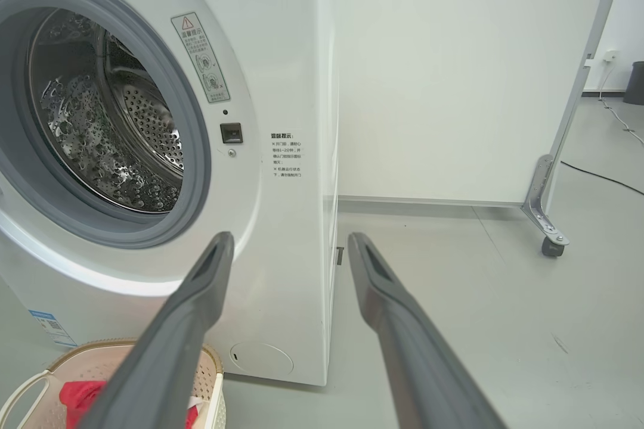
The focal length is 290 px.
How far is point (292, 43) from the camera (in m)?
0.235
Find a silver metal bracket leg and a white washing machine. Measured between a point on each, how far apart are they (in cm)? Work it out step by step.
Silver metal bracket leg: pixel (556, 242), depth ~ 73.4 cm
White washing machine: pixel (139, 136), depth ~ 74.2 cm
Gap across the image ~ 110.1 cm
Depth gap = 74.2 - 73.4 = 0.8 cm
Distance = sqrt(gap across the image**2 + depth gap**2) = sqrt(110.1**2 + 0.8**2) = 110.1 cm
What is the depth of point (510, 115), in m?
0.746
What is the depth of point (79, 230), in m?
0.430
